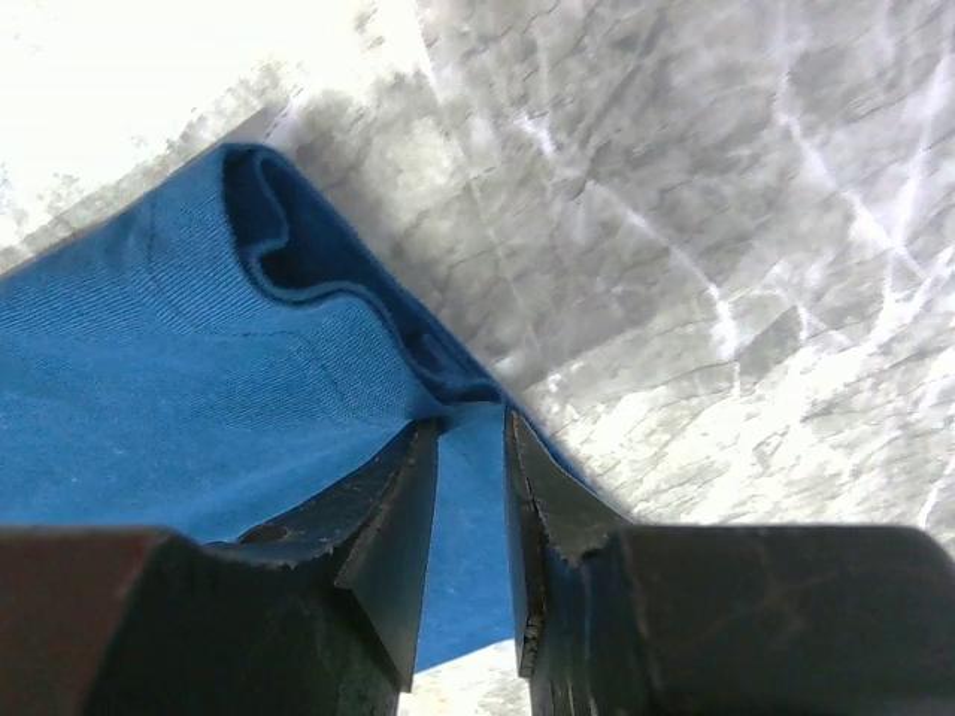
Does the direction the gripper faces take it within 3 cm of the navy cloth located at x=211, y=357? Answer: no
